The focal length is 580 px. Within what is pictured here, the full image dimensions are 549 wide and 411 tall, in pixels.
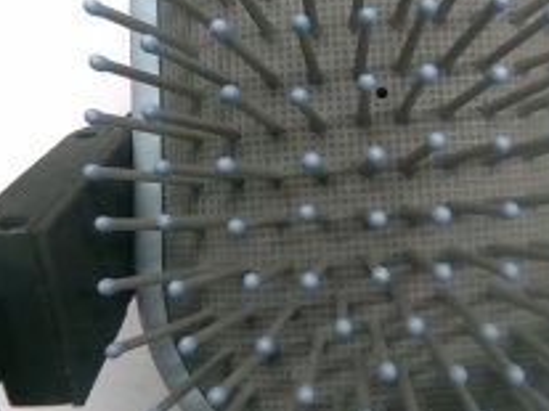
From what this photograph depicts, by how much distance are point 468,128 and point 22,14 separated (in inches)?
5.60

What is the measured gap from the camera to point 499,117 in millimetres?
89

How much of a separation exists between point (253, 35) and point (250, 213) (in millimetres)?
28

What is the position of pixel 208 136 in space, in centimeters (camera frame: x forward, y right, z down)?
(9.0, -1.0, -1.1)

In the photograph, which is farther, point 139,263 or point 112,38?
point 112,38

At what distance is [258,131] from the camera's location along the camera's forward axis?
9.1cm

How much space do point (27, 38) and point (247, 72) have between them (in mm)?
109

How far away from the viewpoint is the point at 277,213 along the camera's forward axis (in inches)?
3.57

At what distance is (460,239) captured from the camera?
0.293 ft

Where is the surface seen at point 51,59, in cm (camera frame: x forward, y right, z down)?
(17.2, -6.3, -4.2)

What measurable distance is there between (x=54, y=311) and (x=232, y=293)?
26 millimetres

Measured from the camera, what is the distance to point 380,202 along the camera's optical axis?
0.293ft

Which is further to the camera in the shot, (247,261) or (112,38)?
(112,38)

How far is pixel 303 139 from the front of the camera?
9.1 cm

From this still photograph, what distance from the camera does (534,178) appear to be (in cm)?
8.9

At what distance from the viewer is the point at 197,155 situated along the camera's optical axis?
92mm
